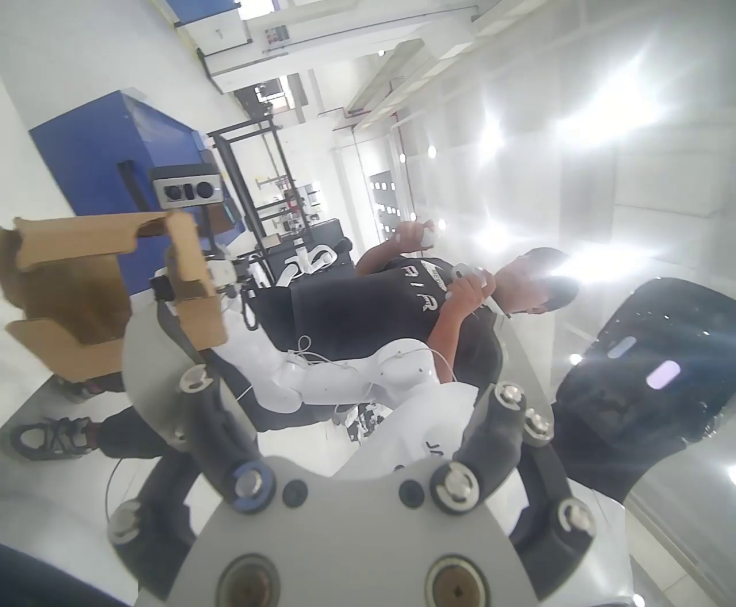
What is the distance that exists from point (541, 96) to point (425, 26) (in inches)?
92.46

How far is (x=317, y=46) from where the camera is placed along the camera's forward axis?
4597 millimetres

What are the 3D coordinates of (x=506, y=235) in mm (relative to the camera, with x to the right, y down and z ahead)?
(2856, -1288, 5204)

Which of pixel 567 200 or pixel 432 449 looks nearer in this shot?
pixel 432 449

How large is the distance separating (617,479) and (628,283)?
5.023 m

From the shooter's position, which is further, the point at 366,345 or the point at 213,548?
the point at 366,345

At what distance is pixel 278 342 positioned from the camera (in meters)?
0.698

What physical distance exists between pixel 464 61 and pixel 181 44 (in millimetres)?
4759

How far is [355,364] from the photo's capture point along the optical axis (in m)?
0.541

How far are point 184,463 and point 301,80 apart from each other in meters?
8.401

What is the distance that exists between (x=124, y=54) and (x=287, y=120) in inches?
195.98

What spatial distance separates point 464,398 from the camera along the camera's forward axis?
0.380 meters

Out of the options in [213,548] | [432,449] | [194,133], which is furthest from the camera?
[194,133]

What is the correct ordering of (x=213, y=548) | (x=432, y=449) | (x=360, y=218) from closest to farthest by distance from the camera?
(x=213, y=548), (x=432, y=449), (x=360, y=218)

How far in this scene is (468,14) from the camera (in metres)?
3.810

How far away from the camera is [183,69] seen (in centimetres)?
382.7

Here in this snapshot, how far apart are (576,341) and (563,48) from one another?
4.249 metres

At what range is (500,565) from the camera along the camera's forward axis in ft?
0.153

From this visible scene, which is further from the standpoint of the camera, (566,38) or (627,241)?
(627,241)

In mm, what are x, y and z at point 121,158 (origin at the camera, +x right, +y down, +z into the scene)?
(-501, -305, 547)

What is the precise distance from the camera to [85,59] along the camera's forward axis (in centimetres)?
169.1

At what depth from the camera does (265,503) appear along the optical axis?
0.179ft

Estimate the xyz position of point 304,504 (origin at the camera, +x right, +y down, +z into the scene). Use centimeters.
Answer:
(-1.1, 4.2, 5.5)
